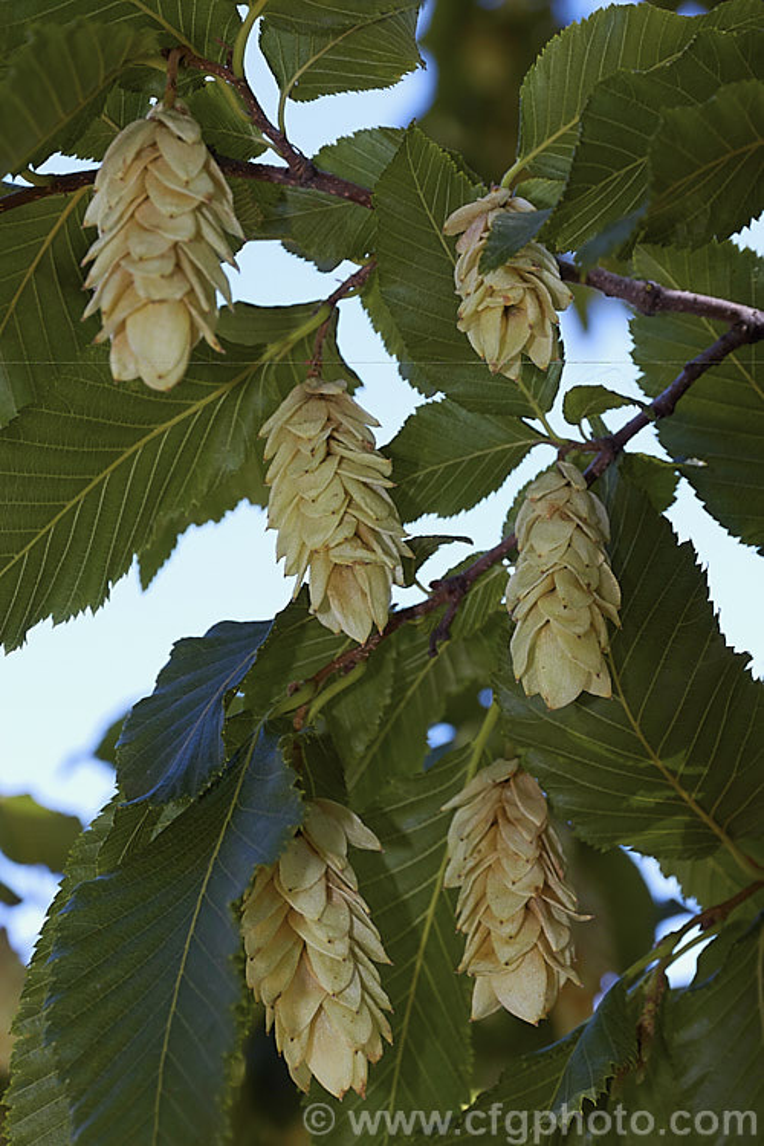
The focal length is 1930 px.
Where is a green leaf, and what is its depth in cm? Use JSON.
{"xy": [433, 284], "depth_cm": 31.9}
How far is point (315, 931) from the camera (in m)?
0.282
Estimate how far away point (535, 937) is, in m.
0.303
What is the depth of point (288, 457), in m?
0.299
